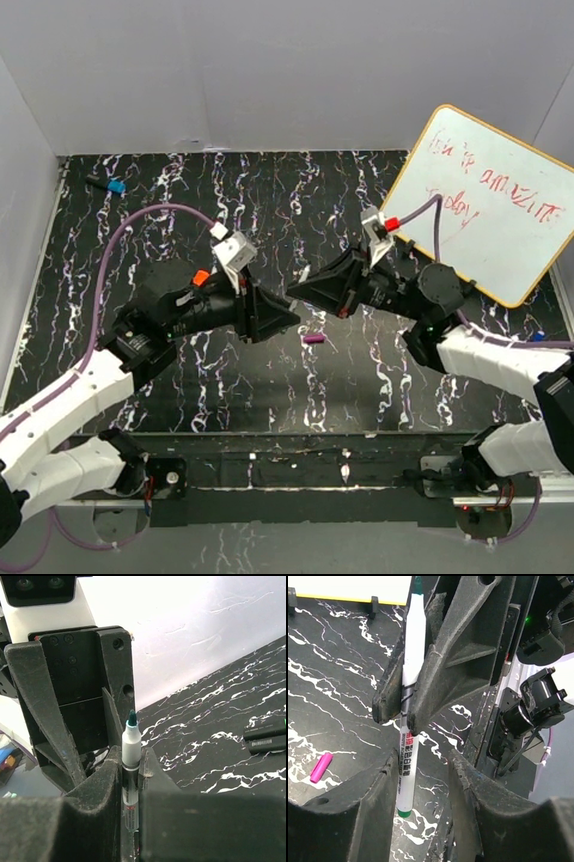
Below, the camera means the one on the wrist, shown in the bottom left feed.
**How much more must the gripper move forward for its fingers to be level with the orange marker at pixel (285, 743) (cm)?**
15.1 centimetres

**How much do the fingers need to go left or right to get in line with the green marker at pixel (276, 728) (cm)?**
right 23.1 centimetres

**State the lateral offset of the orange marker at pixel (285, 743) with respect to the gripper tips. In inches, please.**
right 9.0 inches

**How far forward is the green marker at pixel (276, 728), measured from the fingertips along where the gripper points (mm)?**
188 millimetres

